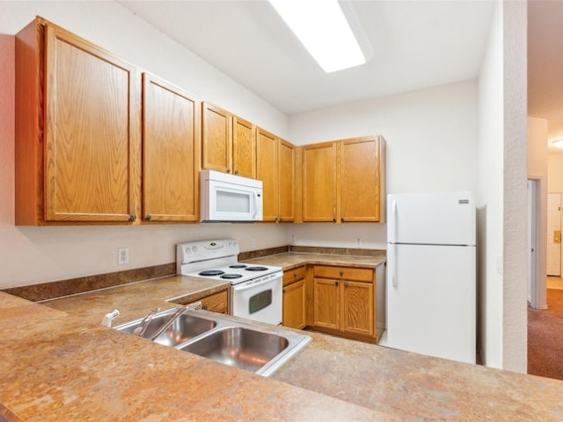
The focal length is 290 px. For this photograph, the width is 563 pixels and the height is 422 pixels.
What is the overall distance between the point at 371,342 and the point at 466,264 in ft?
4.05

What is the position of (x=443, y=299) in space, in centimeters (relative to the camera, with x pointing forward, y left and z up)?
(253, -145, -79)

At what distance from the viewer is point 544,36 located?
234 cm

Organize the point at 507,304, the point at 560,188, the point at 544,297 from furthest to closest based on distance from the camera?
1. the point at 560,188
2. the point at 544,297
3. the point at 507,304

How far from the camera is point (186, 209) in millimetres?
2189

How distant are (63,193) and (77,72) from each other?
0.64 metres

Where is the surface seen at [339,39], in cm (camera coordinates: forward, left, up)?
(218, -44, 130)

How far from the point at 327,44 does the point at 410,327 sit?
8.45ft

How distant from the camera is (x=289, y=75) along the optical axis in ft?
10.0

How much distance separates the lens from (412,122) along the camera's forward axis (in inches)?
132

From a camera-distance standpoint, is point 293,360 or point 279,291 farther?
point 279,291

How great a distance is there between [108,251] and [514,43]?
9.16 ft

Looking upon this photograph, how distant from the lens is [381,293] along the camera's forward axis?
10.9 feet

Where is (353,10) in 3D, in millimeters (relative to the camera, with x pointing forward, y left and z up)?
(1879, -475, 1316)

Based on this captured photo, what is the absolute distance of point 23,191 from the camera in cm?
151

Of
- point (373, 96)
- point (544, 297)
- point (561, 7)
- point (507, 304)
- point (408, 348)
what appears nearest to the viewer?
point (507, 304)

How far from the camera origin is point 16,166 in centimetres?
157

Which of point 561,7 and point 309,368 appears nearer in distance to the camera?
point 309,368

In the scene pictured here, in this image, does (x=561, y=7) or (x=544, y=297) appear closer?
(x=561, y=7)

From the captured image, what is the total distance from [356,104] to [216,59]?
6.01 feet

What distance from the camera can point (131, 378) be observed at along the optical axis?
0.62 metres

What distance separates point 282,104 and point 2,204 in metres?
3.05

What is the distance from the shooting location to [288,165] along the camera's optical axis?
3.63 meters
